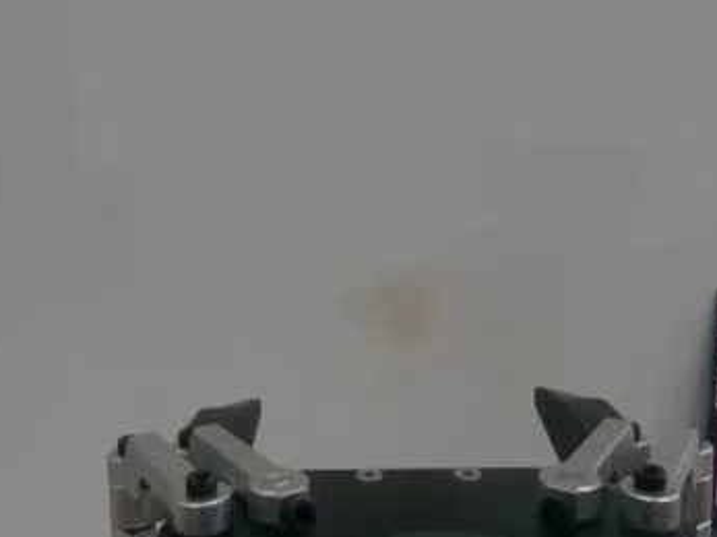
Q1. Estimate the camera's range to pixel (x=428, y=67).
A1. ~0.695 m

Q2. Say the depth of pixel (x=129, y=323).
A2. ~0.659 m

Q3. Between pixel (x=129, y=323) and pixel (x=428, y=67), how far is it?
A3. ~0.393 m

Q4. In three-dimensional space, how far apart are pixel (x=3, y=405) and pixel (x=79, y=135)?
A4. ~0.269 m

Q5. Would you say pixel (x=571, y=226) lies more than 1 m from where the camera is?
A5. nope

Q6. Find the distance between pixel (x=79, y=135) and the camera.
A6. ~0.678 m

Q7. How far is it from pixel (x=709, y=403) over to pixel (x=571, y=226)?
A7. ~0.235 m

